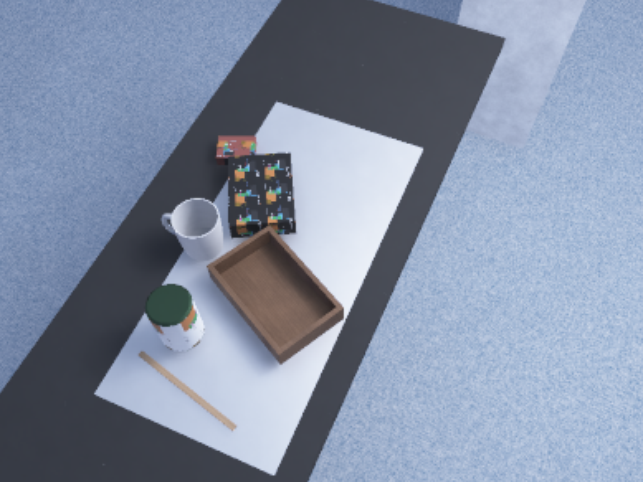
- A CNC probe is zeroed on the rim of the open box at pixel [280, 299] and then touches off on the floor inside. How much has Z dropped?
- 3.6 cm
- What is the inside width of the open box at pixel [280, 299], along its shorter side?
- 11.7 cm
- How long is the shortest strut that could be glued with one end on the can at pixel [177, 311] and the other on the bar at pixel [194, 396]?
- 2.9 cm
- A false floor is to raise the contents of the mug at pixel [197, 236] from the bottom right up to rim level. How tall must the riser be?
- 8.1 cm
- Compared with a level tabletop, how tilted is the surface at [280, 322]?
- 0°
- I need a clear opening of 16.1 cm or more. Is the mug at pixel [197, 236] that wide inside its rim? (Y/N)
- N
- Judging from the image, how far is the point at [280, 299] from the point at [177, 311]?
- 19.3 cm
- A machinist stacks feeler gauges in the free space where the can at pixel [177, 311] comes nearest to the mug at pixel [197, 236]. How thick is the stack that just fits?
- 9.8 cm
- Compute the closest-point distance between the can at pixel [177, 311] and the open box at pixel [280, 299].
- 5.8 cm
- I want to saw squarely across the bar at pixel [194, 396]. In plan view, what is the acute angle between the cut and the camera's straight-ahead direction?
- 37°
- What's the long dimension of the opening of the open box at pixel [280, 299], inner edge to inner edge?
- 19.2 cm
